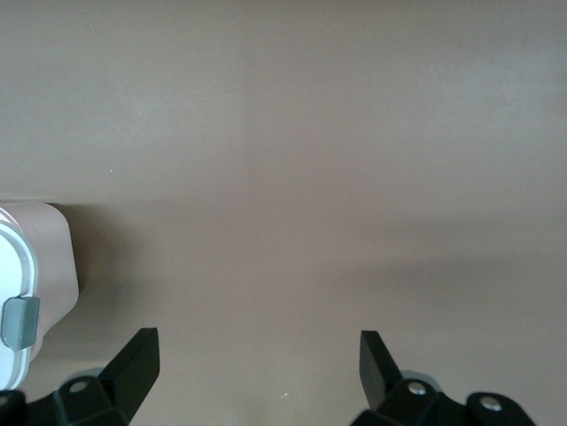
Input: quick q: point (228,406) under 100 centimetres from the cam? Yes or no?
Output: yes
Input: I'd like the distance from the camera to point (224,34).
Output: 51.8 centimetres
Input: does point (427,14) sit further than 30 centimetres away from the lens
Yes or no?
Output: yes
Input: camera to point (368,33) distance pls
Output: 51.6 centimetres
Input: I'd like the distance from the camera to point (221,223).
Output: 56.9 centimetres
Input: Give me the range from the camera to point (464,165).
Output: 54.8 centimetres
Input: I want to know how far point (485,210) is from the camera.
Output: 56.1 centimetres
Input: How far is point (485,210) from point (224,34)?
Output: 50.2 centimetres
